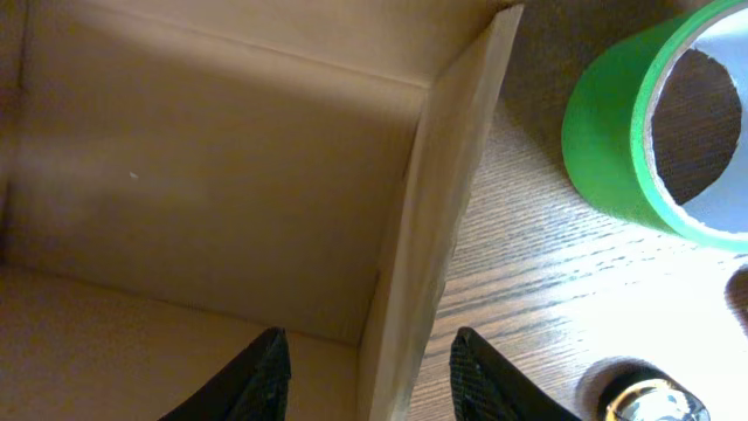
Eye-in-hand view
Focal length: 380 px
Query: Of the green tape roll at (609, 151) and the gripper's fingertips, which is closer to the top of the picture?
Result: the green tape roll at (609, 151)
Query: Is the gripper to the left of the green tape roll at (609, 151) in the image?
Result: yes
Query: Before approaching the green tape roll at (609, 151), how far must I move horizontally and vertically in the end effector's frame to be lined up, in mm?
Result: right: 88, then up: 30
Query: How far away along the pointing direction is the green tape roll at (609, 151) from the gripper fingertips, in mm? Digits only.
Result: 66
